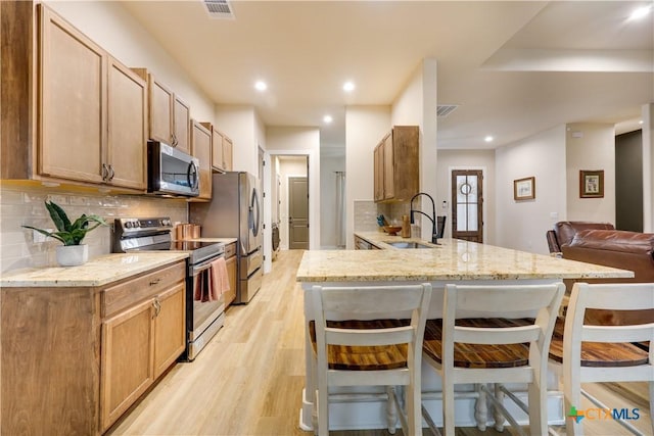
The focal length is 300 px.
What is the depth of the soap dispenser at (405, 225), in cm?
362.9
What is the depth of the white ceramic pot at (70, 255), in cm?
166.6
